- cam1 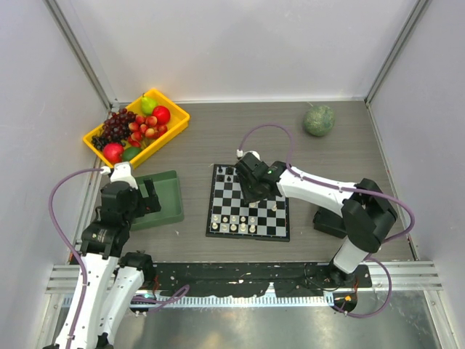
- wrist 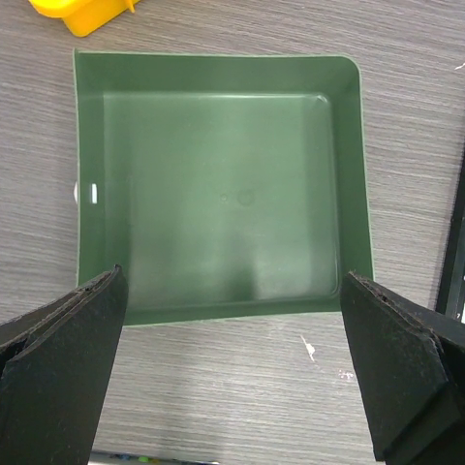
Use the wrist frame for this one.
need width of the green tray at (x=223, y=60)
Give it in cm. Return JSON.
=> {"estimate_cm": 19.5}
